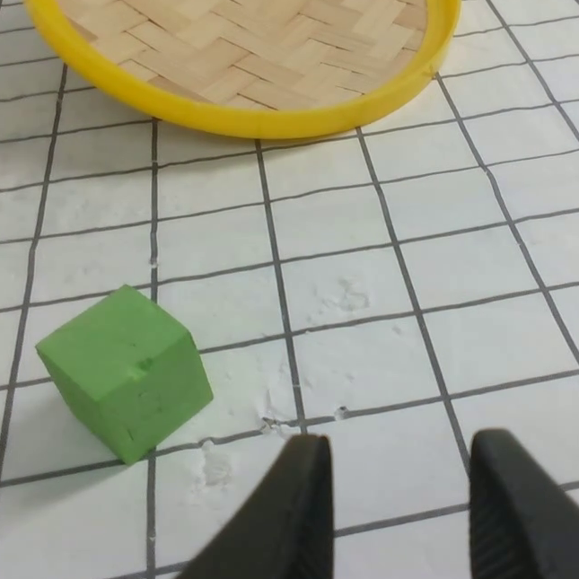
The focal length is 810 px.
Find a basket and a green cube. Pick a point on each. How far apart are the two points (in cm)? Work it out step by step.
Basket: pixel (271, 41), depth ≈ 41.7 cm
Green cube: pixel (119, 355), depth ≈ 24.4 cm
Offset in the image plane ≈ 14.7 cm
Depth offset = 41.7 − 24.4 = 17.3 cm
Total distance = √(offset in the image plane² + depth offset²) = √(14.7² + 17.3²) = 22.7 cm
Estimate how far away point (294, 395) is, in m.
0.272
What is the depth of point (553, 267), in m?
0.308
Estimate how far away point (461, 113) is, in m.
0.387
